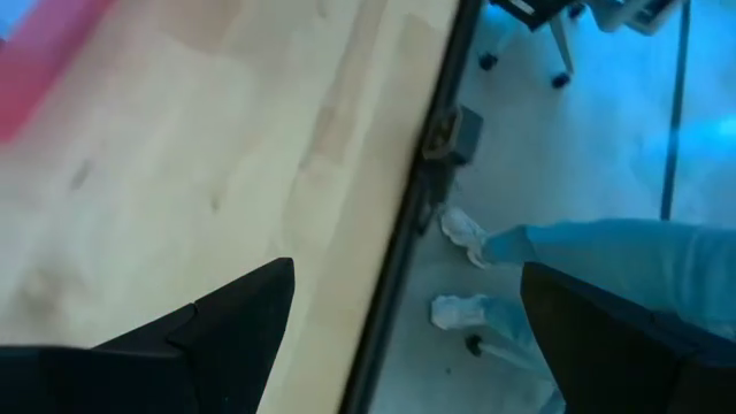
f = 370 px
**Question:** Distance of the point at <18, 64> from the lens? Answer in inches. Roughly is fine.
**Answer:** 9 in

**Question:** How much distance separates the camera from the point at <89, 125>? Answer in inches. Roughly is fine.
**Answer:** 10 in

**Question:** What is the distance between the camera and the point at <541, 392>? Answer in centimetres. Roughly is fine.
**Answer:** 139 cm

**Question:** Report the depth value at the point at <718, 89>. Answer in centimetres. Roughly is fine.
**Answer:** 214 cm

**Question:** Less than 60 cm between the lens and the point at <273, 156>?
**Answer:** Yep

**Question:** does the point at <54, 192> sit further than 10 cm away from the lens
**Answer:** Yep

